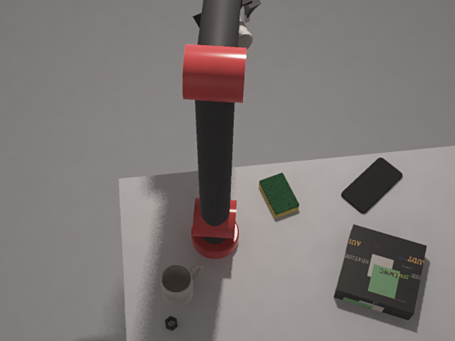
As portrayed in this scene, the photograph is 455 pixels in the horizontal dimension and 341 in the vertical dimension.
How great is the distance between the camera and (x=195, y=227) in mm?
1475

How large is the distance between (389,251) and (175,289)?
19.09 inches

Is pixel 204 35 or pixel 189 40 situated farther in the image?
pixel 189 40

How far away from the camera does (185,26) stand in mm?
2896

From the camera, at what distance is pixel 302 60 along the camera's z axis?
281.3 cm

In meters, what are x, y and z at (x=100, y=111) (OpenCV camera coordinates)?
(-0.491, -0.227, 2.667)

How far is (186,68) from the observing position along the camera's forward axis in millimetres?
1002

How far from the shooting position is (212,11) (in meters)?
1.104

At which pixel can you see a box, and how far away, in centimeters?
(381, 272), 151.4 centimeters

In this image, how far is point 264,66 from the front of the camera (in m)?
2.795

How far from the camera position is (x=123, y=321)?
224.7cm

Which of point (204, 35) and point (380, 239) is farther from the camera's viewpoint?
point (380, 239)

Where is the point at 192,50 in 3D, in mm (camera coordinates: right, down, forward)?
(-52, -177, 1013)

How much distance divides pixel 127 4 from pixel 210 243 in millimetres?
1696

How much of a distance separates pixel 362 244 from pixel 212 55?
0.712m

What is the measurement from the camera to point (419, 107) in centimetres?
270.4

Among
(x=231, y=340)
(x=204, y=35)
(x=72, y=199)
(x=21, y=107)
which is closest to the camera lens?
(x=204, y=35)

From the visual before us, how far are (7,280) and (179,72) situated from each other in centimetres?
104.6
